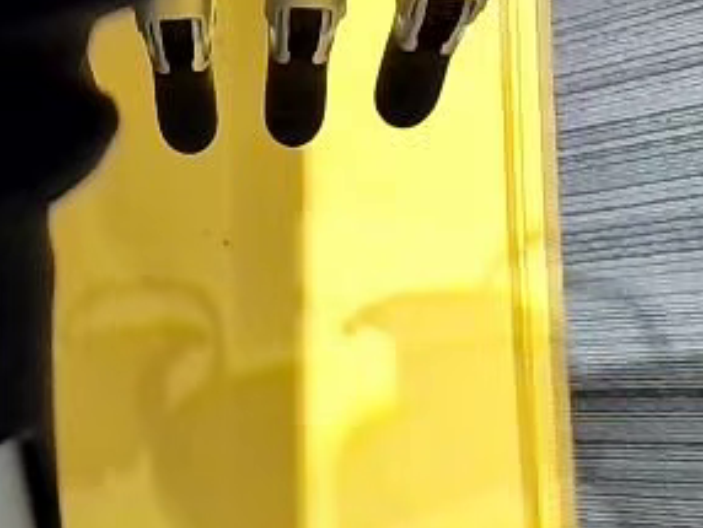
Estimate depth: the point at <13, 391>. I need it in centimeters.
6.0 cm.
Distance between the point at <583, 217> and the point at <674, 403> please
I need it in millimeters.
157 mm.
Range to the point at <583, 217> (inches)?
24.9 in.
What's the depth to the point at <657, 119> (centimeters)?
61.3 cm.
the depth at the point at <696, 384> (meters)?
0.584 m.
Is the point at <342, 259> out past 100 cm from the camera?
No.
